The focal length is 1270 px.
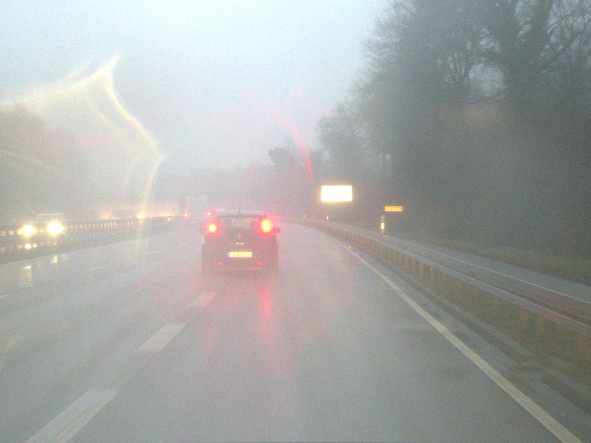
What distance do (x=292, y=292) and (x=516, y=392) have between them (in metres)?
15.8

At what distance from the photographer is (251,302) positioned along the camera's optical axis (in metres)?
26.1

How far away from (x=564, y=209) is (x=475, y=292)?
1171 inches

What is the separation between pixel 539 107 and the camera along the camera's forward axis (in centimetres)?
6368

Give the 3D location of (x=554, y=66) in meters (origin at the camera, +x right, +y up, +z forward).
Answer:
(12.90, 7.66, 62.81)

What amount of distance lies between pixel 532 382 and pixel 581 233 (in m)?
30.8

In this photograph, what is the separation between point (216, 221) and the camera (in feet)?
85.7

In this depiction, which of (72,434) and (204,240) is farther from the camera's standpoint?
(204,240)

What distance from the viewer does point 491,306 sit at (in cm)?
1789

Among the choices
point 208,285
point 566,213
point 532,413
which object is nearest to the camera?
point 532,413

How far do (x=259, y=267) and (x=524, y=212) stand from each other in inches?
1035

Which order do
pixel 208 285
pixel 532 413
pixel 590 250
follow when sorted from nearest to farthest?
pixel 532 413, pixel 208 285, pixel 590 250

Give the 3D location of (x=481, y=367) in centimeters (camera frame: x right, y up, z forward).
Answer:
(183, -142, 1244)

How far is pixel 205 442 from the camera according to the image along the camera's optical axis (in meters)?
8.26

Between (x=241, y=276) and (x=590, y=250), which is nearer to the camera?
(x=241, y=276)

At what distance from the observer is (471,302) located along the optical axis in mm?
19273

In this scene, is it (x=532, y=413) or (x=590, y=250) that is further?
(x=590, y=250)

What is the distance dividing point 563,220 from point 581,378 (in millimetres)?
34882

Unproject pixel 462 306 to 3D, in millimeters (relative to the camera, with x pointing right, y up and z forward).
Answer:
(2505, -1268, 18973)

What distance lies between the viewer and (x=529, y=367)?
12.8 metres

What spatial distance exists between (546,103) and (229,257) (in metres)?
40.8

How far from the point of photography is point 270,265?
26.2 metres

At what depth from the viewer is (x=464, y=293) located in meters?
20.9
